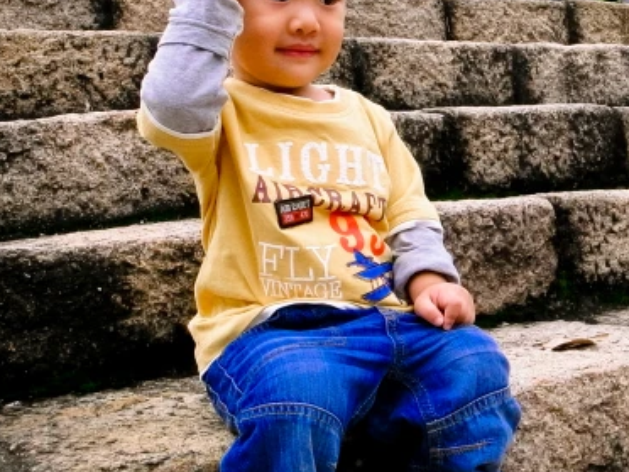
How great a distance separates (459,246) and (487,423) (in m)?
0.76

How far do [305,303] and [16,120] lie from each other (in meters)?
1.03

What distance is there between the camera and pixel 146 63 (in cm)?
263

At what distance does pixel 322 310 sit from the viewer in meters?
1.63

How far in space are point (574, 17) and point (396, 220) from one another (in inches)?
100

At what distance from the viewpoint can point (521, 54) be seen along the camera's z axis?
3268 millimetres

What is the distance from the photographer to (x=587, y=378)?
1759 mm

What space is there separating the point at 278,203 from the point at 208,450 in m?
0.41

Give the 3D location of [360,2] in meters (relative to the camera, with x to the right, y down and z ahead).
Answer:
(0.17, -0.86, 3.62)

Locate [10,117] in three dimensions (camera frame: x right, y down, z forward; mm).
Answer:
(-719, -286, 2468)

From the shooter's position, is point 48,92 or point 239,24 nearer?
point 239,24

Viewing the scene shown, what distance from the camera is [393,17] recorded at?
363 cm

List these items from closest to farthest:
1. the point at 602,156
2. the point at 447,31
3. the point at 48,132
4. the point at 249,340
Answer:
the point at 249,340 < the point at 48,132 < the point at 602,156 < the point at 447,31

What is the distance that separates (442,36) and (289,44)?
2.16 metres

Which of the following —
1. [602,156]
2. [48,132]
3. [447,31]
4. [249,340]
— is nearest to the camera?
[249,340]

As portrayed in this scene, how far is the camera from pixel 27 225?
7.09 ft

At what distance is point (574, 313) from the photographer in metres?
2.43

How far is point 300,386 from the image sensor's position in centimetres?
142

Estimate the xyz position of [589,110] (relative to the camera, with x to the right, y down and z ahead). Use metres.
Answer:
(0.83, -0.38, 2.91)

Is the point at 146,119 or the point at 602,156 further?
the point at 602,156

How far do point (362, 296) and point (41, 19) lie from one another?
1.74 metres

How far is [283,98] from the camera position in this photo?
1.75 metres

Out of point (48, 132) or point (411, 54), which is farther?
point (411, 54)
